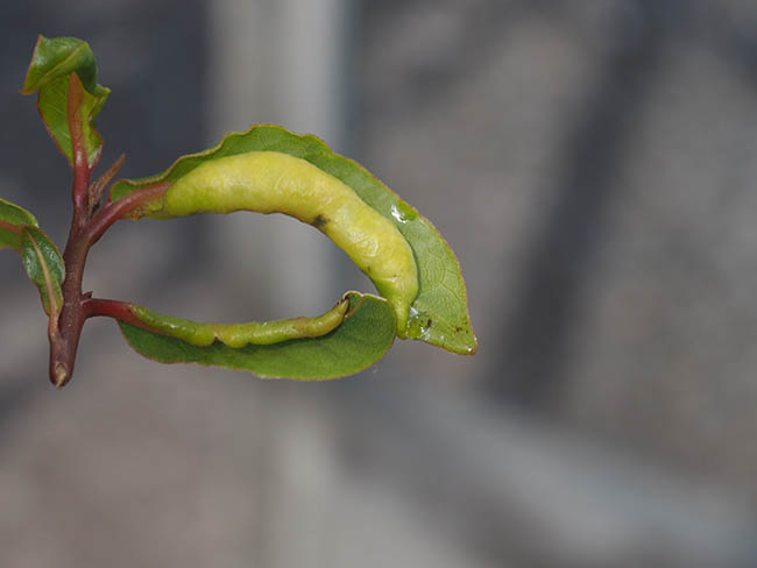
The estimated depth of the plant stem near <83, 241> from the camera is 147 mm.
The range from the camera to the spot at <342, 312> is 144 mm.
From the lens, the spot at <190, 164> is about 150 mm away.
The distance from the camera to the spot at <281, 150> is 151 mm.
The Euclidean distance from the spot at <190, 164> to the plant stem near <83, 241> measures 17 mm.
